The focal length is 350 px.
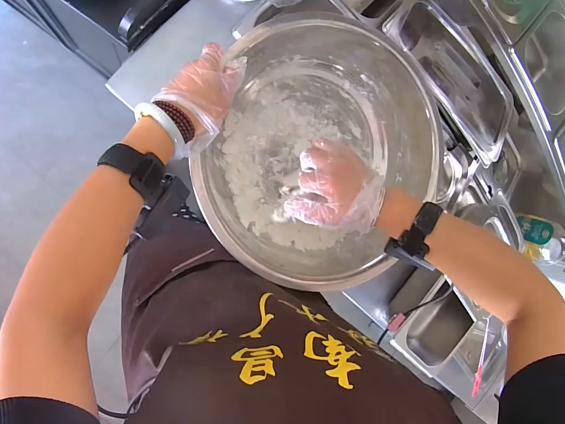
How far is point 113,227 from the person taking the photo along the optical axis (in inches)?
10.07

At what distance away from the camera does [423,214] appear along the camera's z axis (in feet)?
1.142

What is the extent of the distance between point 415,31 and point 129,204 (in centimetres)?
57.5

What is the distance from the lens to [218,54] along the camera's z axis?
0.338 meters

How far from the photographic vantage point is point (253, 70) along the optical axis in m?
0.446

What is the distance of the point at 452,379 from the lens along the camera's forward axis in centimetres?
68.2

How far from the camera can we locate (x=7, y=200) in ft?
3.299

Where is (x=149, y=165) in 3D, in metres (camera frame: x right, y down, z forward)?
(-0.113, -0.041, 0.283)

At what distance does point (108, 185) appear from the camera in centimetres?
25.2

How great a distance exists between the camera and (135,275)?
501 mm

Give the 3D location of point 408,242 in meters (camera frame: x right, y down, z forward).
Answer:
(0.138, 0.032, 0.365)

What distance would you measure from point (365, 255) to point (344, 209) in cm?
12.9

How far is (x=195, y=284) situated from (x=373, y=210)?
225 millimetres

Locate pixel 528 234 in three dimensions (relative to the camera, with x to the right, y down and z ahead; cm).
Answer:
(52.6, 4.2, 60.8)

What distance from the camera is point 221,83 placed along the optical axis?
0.329 meters

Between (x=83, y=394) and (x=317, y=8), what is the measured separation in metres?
0.583

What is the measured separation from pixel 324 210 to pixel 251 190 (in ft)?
0.420
